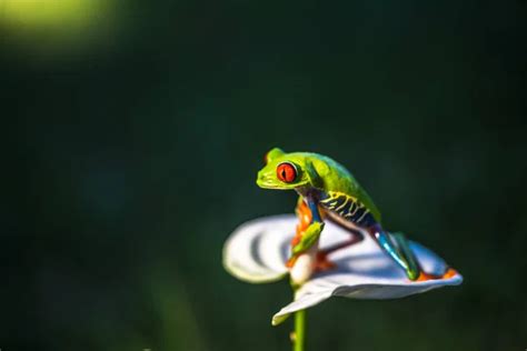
- How much does the red-eyed tree frog measure along its longest side in centimetres? Tell me briefly.
- 4.8 centimetres or so.
- Say how far the red-eyed tree frog at 330,206 is from the curled petal at 344,280. Answer in centimetres. Tell me briefly.
- The distance is about 2.1 centimetres.
